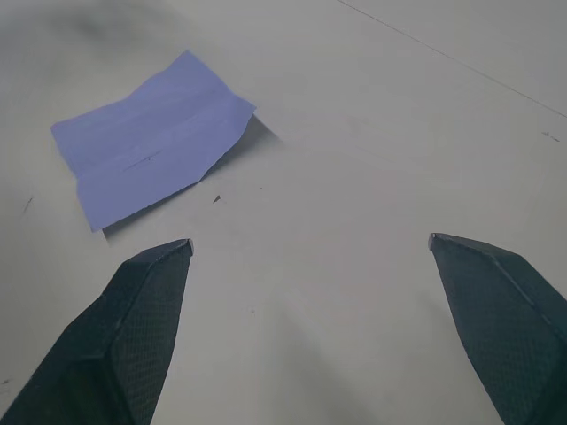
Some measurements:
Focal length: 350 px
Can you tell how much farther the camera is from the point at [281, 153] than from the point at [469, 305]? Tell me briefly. My estimate is 168 mm.
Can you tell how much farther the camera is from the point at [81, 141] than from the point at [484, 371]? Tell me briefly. My estimate is 181 mm.
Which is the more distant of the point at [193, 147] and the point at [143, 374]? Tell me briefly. The point at [193, 147], by depth.
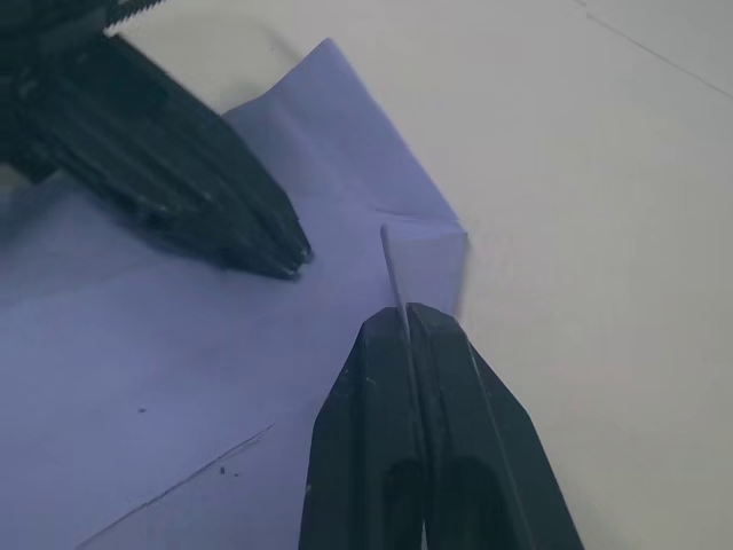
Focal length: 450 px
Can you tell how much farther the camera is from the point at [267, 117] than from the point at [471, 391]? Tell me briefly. My estimate is 74 mm.
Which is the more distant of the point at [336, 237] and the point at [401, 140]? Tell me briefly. The point at [401, 140], by depth.
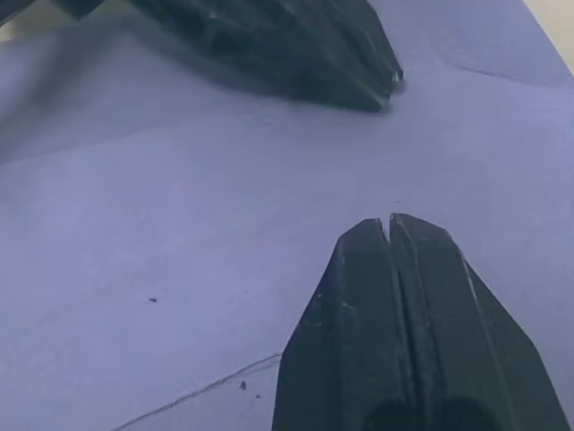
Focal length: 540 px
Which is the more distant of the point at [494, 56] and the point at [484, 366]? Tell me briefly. The point at [494, 56], by depth.
